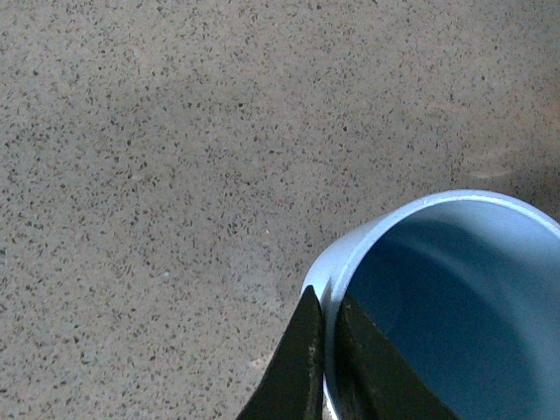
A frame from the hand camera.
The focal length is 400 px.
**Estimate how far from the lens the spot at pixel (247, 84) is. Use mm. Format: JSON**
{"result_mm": 236}

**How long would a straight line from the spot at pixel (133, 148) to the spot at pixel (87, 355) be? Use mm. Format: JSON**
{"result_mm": 112}

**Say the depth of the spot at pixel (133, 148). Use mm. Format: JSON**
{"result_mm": 218}

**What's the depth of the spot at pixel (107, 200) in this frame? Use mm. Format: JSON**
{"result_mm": 212}

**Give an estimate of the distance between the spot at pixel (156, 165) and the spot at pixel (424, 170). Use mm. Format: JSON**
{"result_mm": 166}

